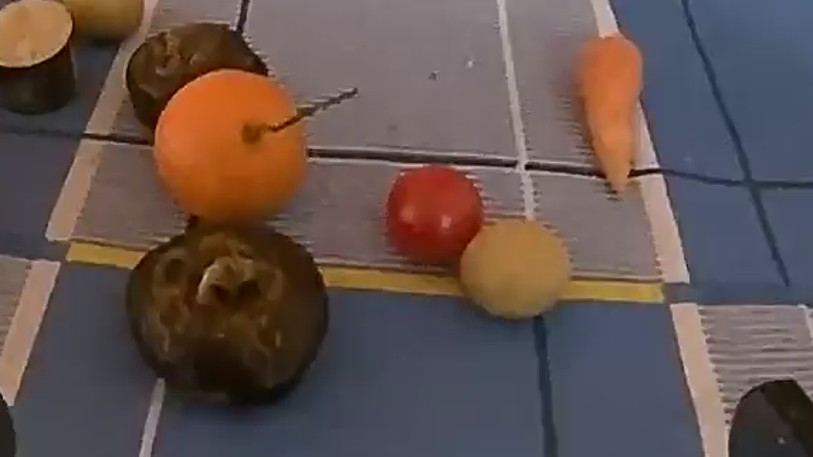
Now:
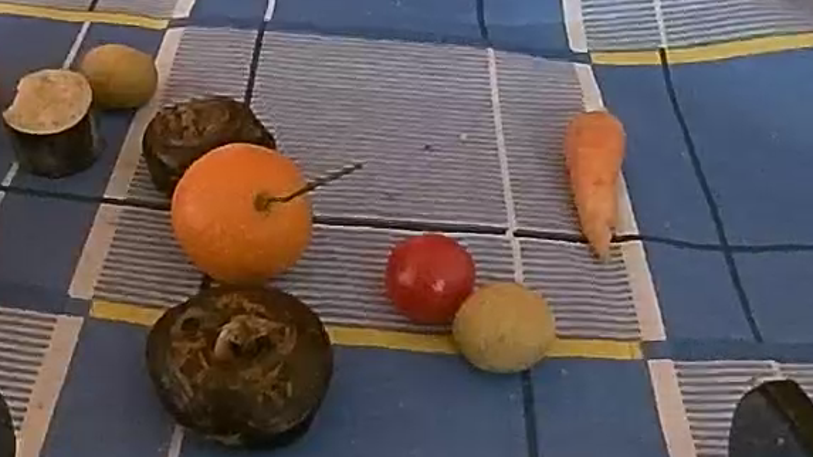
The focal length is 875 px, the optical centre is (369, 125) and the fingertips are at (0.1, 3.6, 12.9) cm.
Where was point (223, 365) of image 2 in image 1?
[206, 311]
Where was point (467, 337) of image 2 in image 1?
[475, 278]
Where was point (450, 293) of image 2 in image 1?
[456, 230]
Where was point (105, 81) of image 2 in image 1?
[87, 10]
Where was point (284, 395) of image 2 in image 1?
[273, 345]
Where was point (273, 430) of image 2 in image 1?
[261, 384]
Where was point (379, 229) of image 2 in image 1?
[379, 162]
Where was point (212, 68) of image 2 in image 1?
out of view
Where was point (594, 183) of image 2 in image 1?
[611, 113]
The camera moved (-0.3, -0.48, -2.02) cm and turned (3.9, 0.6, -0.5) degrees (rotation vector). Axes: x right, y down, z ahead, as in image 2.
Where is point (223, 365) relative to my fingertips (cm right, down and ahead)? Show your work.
Match in image 1: (206, 311)
Lens distortion: small
Corrected for the turn = (206, 311) rotated by (-3.9, -0.6, 0.5) degrees = (192, 373)
Disparity in x = 192 − 223 = -31 px
Pixels from centre = 192 − 369 = -177 px
Depth = (focal length × move right − pixels from centre × move ahead) ÷ disparity = (875 × (-0.3) − (-177) × (-2.02)) ÷ (-31) = (-262.5 − 357.54) ÷ (-31) = -620.04 ÷ (-31) = 20.0 cm
Right of the camera ≈ -3.5 cm
Down from the camera ≈ 5.7 cm
Offset = (right, down, depth) − fingertips = (-3.5, 5.7, 20.0) − (0.1, 3.6, 12.9) = (-3.6, 2.1, 7.1) cm
Would closing now pinch that exact spot? no
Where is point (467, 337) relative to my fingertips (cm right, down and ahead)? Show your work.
Match in image 1: (475, 278)
Lens distortion: small
Corrected for the turn = (475, 278) rotated by (-3.9, -0.6, 0.5) degrees = (466, 341)
Disparity in y = 341 − 337 = 4 px, too small to triangulate
Depth by eye ≈ 23.1 cm
Right of the camera = (x − centre x) × depth ÷ focal length = (467 − 369) × 23.1 ÷ 875 = 2.6 cm
Down from the camera = (y − centre y) × depth ÷ focal length = (337 − 125) × 23.1 ÷ 875 = 5.6 cm
Offset = (right, down, depth) − fingertips = (2.6, 5.6, 23.1) − (0.1, 3.6, 12.9) = (2.5, 2.0, 10.2) cm
Would closing now pinch that exact spot? no
